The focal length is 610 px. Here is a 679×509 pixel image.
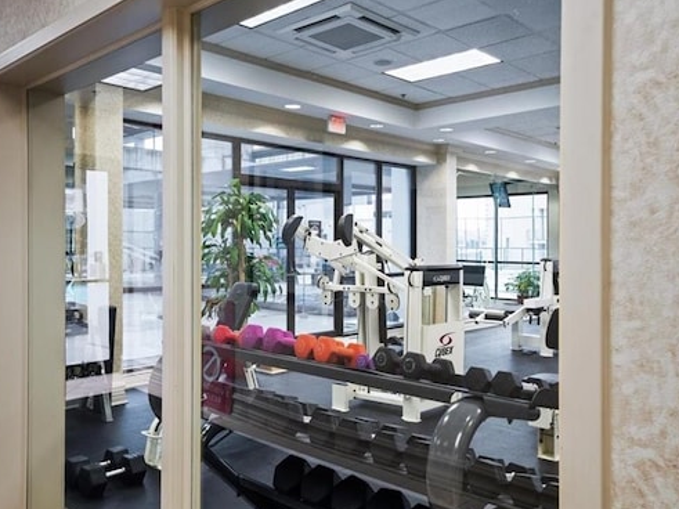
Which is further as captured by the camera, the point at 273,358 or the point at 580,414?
the point at 273,358

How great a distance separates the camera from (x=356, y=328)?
5133mm

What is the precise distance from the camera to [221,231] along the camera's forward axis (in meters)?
2.67

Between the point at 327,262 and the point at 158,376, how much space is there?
3368 mm

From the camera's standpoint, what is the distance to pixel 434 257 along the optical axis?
5333 mm

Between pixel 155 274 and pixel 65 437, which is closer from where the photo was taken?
pixel 155 274

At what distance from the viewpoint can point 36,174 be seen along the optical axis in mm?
2531

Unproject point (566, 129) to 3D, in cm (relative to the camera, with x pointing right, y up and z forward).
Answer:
(30, 17, 81)

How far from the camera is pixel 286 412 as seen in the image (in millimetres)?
2955

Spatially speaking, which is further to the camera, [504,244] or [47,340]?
[504,244]

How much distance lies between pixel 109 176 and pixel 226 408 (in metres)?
1.24

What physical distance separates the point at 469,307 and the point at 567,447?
4358 mm

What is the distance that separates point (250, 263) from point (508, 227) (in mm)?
1645

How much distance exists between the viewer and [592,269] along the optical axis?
0.78 m

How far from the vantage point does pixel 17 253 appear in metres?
2.46

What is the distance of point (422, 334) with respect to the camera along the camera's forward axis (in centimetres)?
503

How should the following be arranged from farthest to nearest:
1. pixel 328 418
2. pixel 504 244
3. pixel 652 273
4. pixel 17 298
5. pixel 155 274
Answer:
pixel 504 244 → pixel 328 418 → pixel 17 298 → pixel 155 274 → pixel 652 273

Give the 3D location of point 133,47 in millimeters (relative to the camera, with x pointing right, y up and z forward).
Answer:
(-661, 663, 1960)

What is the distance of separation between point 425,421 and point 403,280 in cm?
240

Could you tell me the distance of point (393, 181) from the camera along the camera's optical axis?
6.34 metres

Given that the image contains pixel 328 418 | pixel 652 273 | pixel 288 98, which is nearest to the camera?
pixel 652 273

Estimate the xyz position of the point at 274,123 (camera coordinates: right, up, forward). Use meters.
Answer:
(-0.61, 1.23, 5.75)

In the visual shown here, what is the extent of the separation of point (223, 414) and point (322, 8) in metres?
2.30
